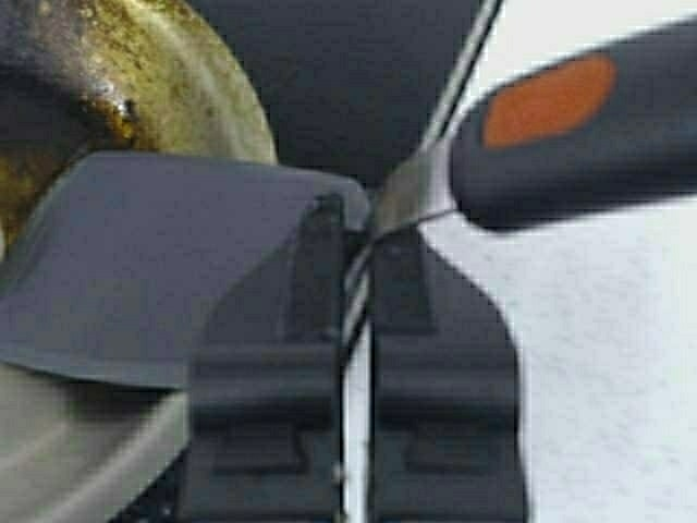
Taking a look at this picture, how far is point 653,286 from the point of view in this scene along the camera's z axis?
226mm

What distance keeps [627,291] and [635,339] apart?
1.6 cm

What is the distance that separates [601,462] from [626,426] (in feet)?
0.045

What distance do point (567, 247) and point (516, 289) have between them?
0.022 m

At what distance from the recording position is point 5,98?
246 millimetres

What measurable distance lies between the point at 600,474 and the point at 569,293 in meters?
0.056

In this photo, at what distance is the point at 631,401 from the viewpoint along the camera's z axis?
8.40 inches

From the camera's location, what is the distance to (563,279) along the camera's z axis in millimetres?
224

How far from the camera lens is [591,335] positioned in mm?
220

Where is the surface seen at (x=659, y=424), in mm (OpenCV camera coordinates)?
(85, 54, 210)

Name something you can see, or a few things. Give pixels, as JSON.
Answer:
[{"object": "spatula", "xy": [151, 272]}]

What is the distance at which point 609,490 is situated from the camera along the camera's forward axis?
204 mm

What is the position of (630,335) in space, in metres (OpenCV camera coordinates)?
(0.080, 0.028, 0.221)

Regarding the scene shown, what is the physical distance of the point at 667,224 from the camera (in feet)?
0.763

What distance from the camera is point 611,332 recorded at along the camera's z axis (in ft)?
0.724
